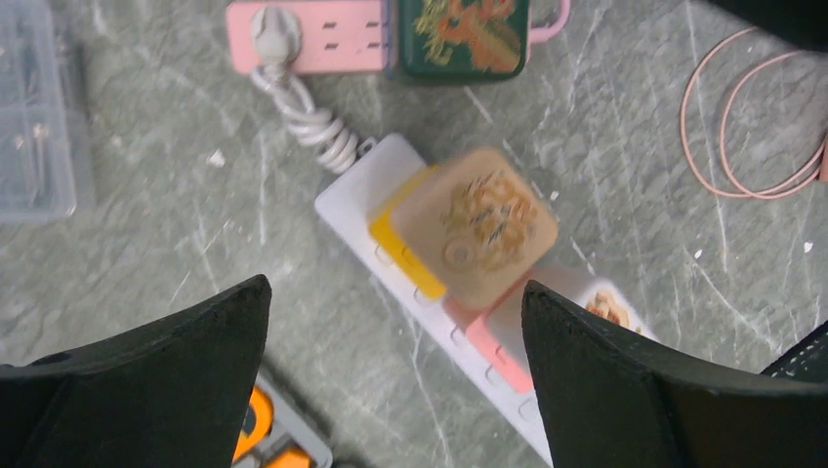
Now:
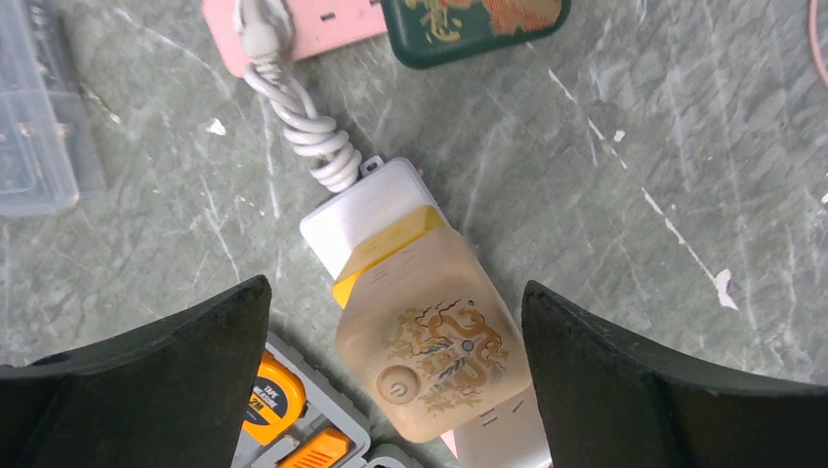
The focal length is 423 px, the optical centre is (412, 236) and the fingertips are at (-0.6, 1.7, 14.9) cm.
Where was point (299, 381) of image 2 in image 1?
[268, 400]
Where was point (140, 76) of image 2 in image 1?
[148, 106]
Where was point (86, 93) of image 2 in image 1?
[92, 115]
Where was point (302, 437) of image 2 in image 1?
[262, 458]
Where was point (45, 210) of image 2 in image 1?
[38, 220]
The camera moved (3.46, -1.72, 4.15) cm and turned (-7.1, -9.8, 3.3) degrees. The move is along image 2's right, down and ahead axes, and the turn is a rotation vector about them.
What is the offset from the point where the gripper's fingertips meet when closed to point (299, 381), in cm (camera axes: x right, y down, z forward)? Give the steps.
In image 1: (268, 400)
Lens distortion: small
With the camera's turn undone = (268, 400) rotated by (7.1, 9.8, -3.3) degrees = (356, 342)
Disparity in x = 356 - 299 = 57 px
Pixels from centre = 356 - 412 = -56 px
Depth = (focal length * move right - pixels from centre * move ahead) / disparity = (423 * 3.46 - (-56) * 4.15) / 57 = (1463.58 - (-232.4)) / 57 = 1695.98 / 57 = 29.8 cm
Right of the camera = (x - centre x) * depth / focal length = (299 - 412) * 29.8 / 423 = -8.0 cm
Down from the camera = (y - centre y) * depth / focal length = (381 - 236) * 29.8 / 423 = 10.2 cm
Offset = (right, down, depth) - fingertips = (-8.0, 10.2, 29.8) - (-0.6, 1.7, 14.9) = (-7.4, 8.5, 14.9) cm
Between the fingers? no
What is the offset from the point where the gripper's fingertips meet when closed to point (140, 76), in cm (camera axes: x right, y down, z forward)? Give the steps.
In image 1: (148, 106)
Lens distortion: small
With the camera's turn undone = (148, 106) rotated by (7.1, 9.8, -3.3) degrees = (223, 73)
Disparity in x = 223 - 140 = 83 px
Pixels from centre = 223 - 412 = -189 px
Depth = (focal length * move right - pixels from centre * move ahead) / disparity = (423 * 3.46 - (-189) * 4.15) / 83 = (1463.58 - (-784.35)) / 83 = 2247.93 / 83 = 27.1 cm
Right of the camera: about -17.8 cm
Down from the camera: about -10.4 cm
Offset = (right, down, depth) - fingertips = (-17.8, -10.4, 27.1) - (-0.6, 1.7, 14.9) = (-17.2, -12.1, 12.2) cm
Between the fingers? no
